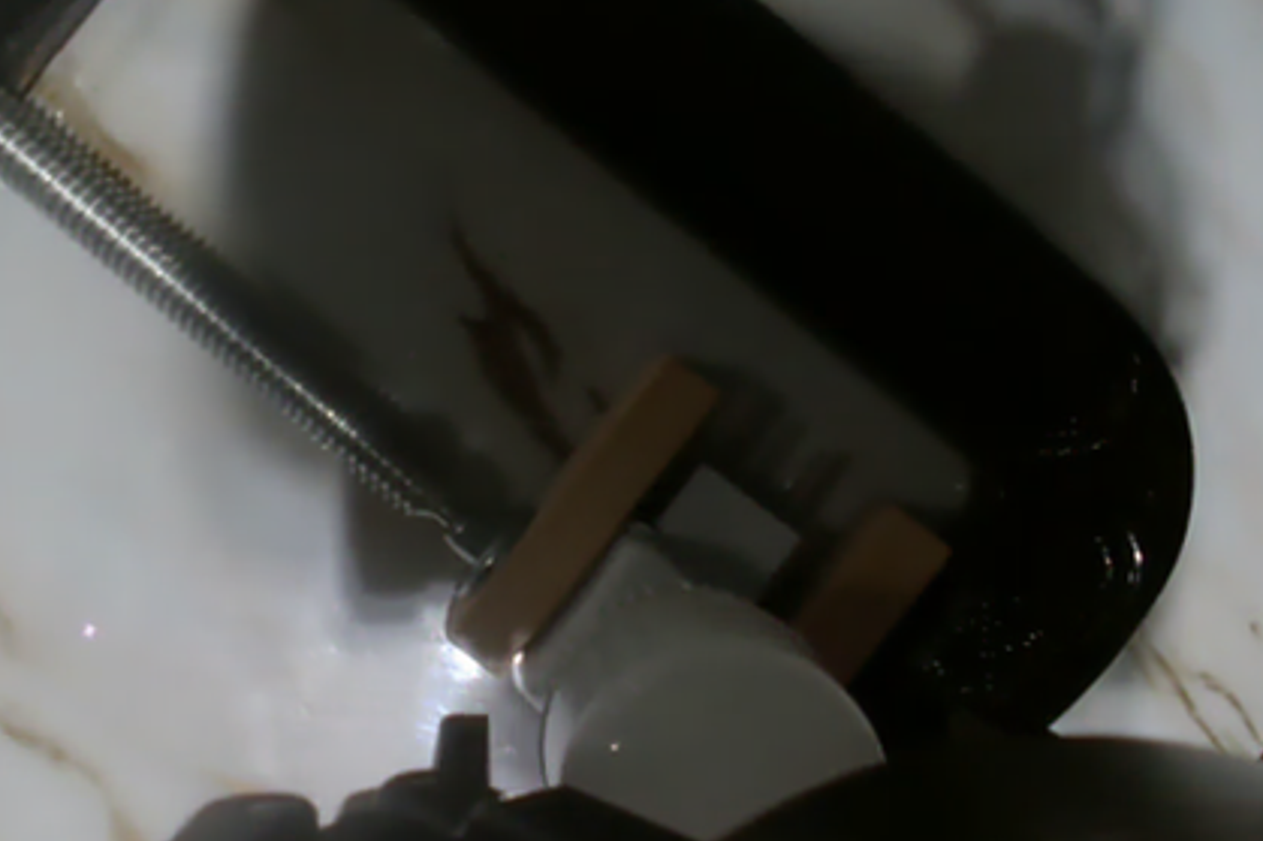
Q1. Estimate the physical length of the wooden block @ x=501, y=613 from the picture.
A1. 2.9 in

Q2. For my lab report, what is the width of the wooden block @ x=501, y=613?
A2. 0.7 in

